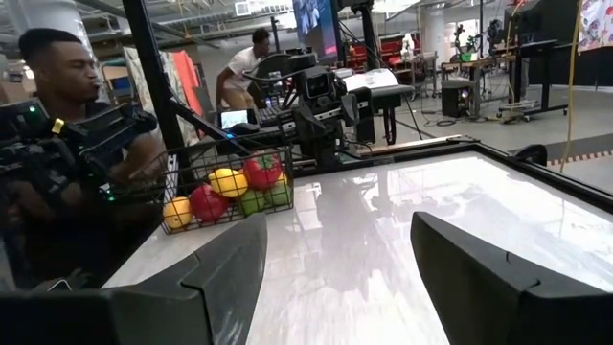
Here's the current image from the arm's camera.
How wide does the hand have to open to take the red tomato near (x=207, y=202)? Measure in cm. My estimate is 6.9 cm.
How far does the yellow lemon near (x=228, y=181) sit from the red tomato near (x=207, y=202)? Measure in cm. The distance is about 5.5 cm.
